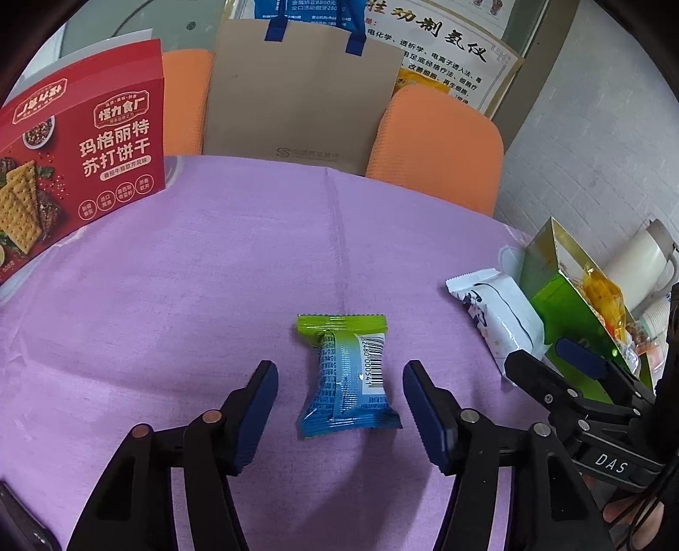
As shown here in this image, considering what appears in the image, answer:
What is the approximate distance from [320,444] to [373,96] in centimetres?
64.9

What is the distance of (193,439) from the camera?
6.0cm

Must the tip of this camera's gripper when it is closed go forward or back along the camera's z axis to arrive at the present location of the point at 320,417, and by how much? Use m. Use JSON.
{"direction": "back", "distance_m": 0.025}

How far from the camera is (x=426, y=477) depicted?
0.354ft

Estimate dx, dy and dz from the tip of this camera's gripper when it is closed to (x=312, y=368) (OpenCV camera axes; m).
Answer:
(-0.014, 0.003, 0.001)

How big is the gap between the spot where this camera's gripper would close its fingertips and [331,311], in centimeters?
3.7

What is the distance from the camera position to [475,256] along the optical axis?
0.824 feet

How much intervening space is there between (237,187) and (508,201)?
38.20 inches

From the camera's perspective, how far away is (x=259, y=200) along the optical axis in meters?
0.205

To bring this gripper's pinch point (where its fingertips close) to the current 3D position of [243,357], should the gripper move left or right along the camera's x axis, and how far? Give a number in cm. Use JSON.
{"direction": "left", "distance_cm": 4.9}

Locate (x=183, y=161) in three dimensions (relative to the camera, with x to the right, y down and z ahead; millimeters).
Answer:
(-170, -145, 218)

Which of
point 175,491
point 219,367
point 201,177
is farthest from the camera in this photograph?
point 201,177

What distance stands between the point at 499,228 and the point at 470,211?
0.178 ft

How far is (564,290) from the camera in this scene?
0.156 m

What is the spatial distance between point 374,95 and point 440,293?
0.537 metres

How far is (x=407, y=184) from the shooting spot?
52.1 cm

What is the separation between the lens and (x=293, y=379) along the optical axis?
0.125 metres

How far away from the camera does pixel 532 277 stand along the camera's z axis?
21.4 cm

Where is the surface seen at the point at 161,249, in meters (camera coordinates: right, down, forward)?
(-0.123, -0.032, 0.148)

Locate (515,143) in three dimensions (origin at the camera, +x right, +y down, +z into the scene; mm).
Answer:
(679, -593, 717)

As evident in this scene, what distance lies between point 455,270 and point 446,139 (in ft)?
1.418

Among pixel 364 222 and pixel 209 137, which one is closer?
pixel 364 222

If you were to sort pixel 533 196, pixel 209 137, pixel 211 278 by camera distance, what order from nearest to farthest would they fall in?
pixel 211 278, pixel 209 137, pixel 533 196

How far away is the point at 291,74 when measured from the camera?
402mm

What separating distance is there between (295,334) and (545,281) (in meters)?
0.205

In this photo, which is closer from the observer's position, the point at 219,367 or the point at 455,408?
the point at 455,408
